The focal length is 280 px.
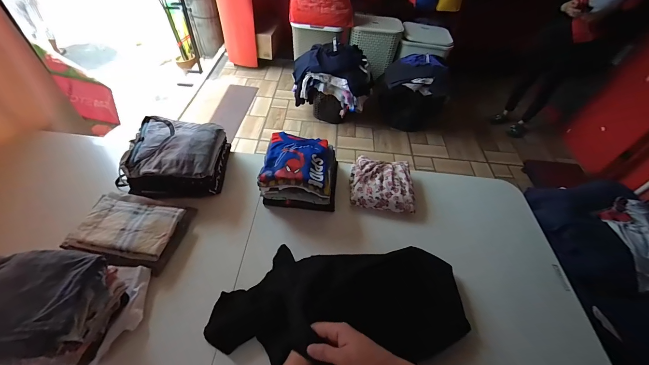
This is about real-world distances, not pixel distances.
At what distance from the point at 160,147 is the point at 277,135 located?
1.109 ft

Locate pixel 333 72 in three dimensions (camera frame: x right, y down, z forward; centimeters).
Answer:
(6.6, -81.6, 208.3)

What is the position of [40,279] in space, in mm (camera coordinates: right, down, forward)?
(-525, 180, 520)

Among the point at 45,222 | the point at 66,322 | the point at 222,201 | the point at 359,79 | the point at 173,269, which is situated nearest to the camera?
the point at 66,322

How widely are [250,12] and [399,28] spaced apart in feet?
4.288

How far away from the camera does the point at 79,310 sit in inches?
20.19

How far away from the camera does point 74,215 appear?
3.597ft

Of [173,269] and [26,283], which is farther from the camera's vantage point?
[173,269]

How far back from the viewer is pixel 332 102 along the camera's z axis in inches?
85.59

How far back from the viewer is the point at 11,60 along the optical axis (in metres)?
0.945

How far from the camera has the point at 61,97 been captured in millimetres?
1160

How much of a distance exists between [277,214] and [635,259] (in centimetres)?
138.6

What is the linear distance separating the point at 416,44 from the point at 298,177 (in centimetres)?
208.4

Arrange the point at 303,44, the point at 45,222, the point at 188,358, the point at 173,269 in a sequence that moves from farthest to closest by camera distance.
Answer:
the point at 303,44
the point at 45,222
the point at 173,269
the point at 188,358

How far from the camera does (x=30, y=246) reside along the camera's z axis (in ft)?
3.289

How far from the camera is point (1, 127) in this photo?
92.8 centimetres

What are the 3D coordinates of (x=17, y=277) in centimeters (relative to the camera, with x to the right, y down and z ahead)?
(-56.1, 17.3, 51.5)

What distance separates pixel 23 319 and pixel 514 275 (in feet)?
3.930

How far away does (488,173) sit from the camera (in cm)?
215.6

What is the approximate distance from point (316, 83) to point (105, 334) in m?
1.830

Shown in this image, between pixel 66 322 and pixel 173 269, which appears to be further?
pixel 173 269

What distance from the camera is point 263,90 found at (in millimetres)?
2549

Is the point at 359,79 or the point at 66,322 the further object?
the point at 359,79
